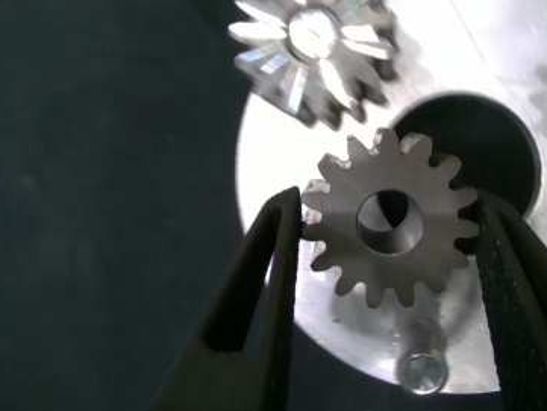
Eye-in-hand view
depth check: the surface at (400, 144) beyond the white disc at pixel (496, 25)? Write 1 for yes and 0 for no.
0
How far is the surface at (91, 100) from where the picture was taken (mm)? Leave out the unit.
179
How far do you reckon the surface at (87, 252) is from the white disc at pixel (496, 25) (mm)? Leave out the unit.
154
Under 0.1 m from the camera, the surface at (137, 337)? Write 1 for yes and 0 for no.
0
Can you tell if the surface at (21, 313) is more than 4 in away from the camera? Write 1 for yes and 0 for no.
1
